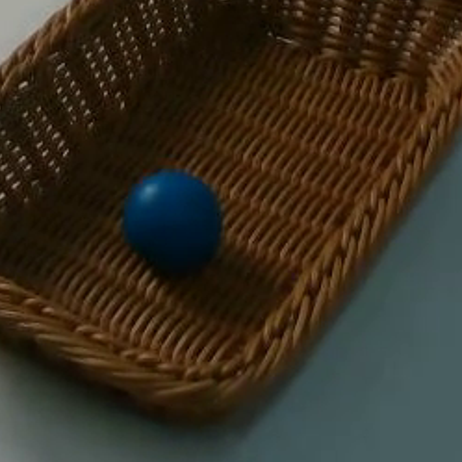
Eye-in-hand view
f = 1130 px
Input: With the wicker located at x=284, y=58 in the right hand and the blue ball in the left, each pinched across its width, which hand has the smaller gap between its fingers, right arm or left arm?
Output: left arm
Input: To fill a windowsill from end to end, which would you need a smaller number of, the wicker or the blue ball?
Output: the wicker
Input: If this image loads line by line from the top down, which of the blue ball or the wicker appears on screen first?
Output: the wicker
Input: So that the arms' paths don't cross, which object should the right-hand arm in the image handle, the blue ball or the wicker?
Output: the wicker
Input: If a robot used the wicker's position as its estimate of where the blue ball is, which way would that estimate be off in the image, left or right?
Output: right
